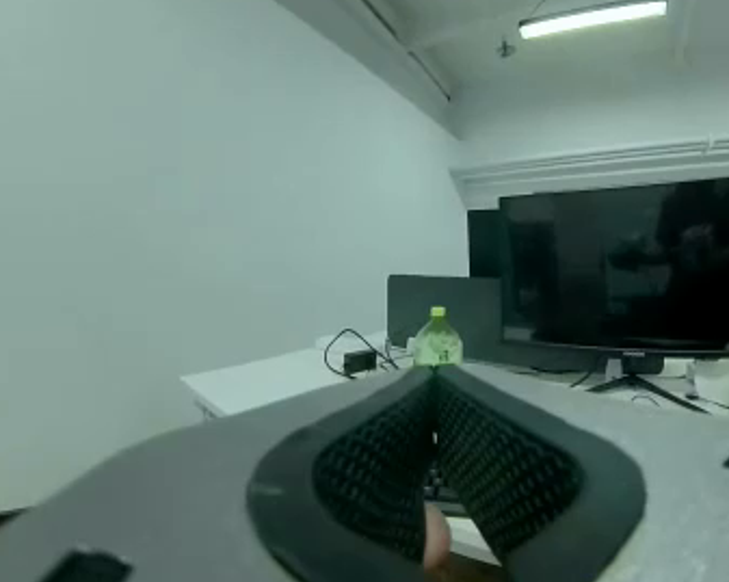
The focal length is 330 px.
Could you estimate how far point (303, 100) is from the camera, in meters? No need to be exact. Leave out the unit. 1.7
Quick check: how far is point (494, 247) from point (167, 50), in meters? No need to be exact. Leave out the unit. 1.6
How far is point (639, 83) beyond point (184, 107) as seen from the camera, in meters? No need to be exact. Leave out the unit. 1.0
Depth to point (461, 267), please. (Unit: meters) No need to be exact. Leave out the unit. 3.7
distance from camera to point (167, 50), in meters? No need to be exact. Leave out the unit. 1.1
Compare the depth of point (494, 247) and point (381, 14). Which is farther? point (381, 14)
